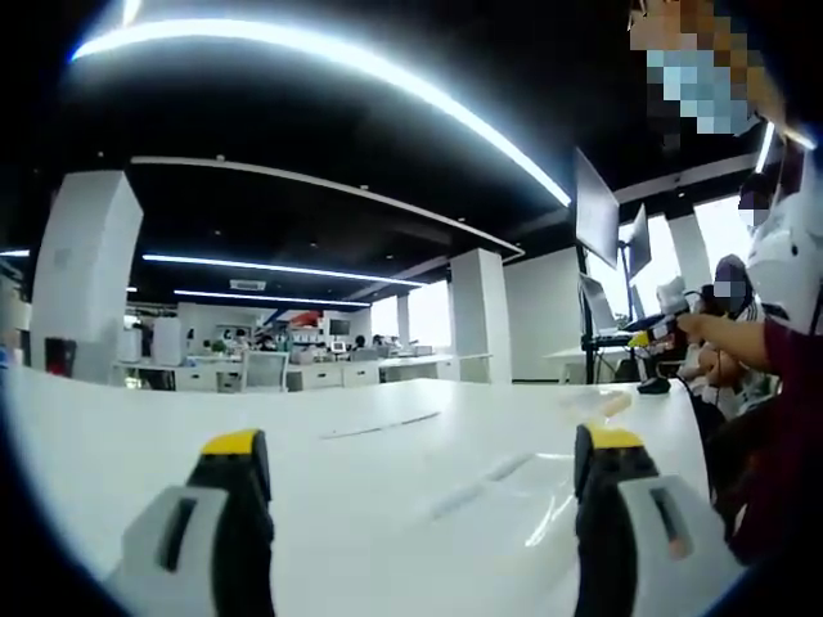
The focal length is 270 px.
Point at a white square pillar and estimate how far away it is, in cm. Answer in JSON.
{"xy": [479, 283], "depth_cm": 478.8}
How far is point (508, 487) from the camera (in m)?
0.253
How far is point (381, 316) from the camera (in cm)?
676.5
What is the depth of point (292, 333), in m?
5.844
